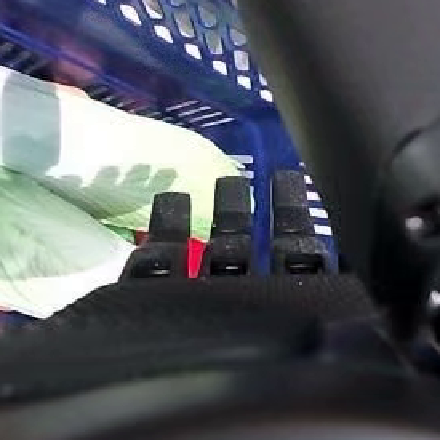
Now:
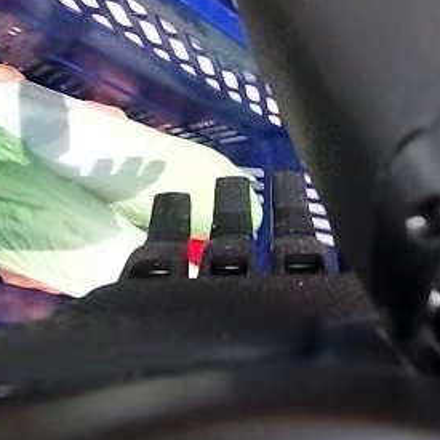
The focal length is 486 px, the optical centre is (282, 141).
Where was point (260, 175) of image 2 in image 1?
[248, 162]
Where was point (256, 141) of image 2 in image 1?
[245, 122]
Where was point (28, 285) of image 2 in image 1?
out of view
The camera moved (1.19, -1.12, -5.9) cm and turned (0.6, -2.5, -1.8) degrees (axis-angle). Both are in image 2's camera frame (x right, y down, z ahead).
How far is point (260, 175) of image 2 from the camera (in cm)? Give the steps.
Same point in image 1: (248, 162)
Lens distortion: small
Corrected for the turn = (248, 162) rotated by (-0.6, 2.5, 1.8) degrees = (269, 166)
Disparity in x = 269 - 260 = 9 px, too small to triangulate
Estimated depth ≈ 44.5 cm
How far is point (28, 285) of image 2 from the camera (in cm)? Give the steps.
Same point in image 1: out of view, so can't triangulate
Estimated depth ≈ 35.5 cm
